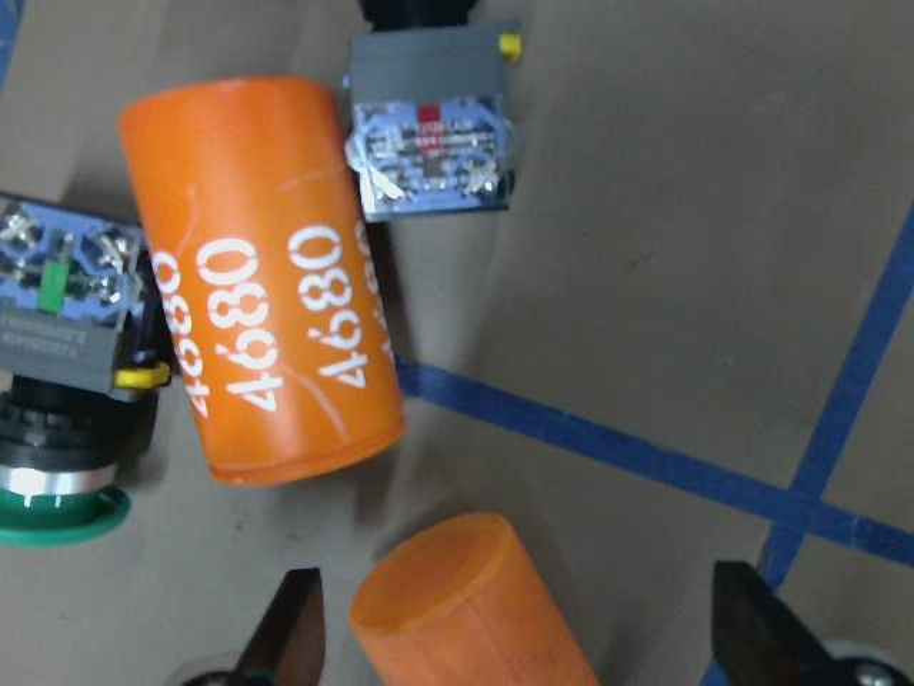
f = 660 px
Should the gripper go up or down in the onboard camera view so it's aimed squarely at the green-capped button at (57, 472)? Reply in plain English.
Up, in the camera frame.

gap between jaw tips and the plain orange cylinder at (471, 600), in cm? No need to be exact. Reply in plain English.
Approximately 2 centimeters.

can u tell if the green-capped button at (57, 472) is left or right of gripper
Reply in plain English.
From what I can see, left.

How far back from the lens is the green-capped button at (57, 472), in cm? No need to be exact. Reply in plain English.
That's 14 centimeters.

